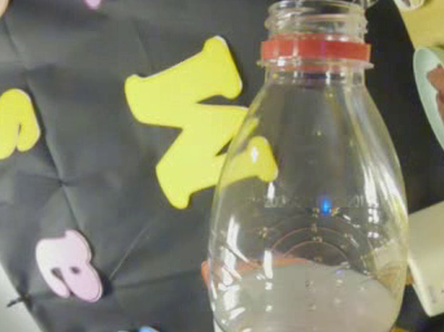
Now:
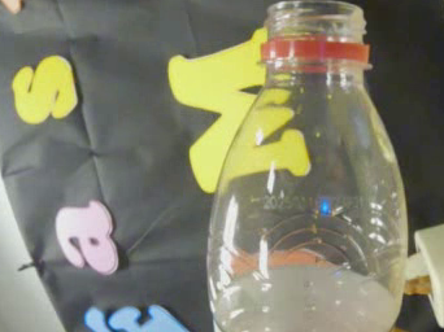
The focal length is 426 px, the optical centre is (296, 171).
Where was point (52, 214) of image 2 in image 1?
[31, 247]
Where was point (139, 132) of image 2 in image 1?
[104, 156]
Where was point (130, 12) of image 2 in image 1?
[81, 36]
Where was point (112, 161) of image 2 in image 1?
[81, 188]
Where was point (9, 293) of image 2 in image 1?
[3, 330]
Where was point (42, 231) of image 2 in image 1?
[24, 265]
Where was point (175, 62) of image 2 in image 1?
[132, 82]
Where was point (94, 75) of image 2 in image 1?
[53, 104]
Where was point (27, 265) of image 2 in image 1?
[15, 300]
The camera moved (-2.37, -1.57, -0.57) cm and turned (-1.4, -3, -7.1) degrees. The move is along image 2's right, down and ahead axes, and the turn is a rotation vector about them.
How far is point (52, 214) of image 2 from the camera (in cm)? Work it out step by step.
Same point in image 1: (31, 247)
Lens distortion: too large to triangulate
Depth ≈ 123.5 cm
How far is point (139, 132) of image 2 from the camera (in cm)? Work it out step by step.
Same point in image 1: (104, 156)
Lens distortion: too large to triangulate
Depth ≈ 106.2 cm
